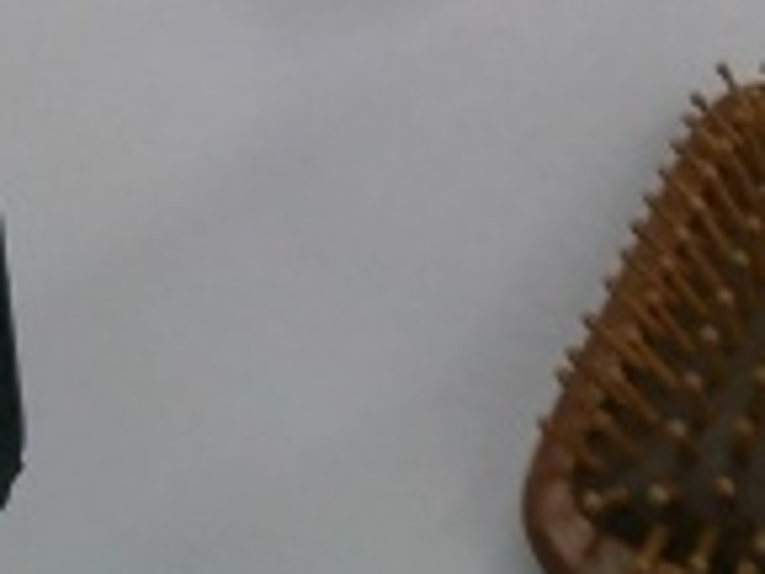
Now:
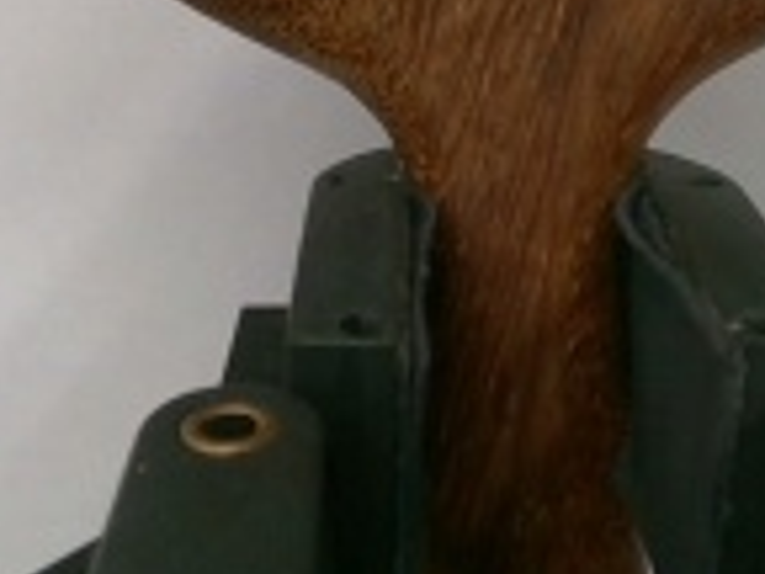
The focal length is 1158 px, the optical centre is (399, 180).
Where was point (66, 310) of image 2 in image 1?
[310, 389]
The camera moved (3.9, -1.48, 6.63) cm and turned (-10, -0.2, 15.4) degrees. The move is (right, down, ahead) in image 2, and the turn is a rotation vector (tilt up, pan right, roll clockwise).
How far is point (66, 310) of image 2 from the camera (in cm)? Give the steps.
Match in image 1: (310, 389)
Lens distortion: small
Corrected for the turn = (310, 389) rotated by (10, 0.2, -15.4) degrees = (346, 202)
Shift in x = 346 − 66 = 280 px
Pixels from centre = 346 − 399 = -53 px
Depth = (focal length × move right − pixels from centre × move ahead) ÷ shift = (1158 × 3.9 − (-53) × 6.63) ÷ 280 = (4516.2 − (-351.39)) ÷ 280 = 4867.59 ÷ 280 = 17.4 cm
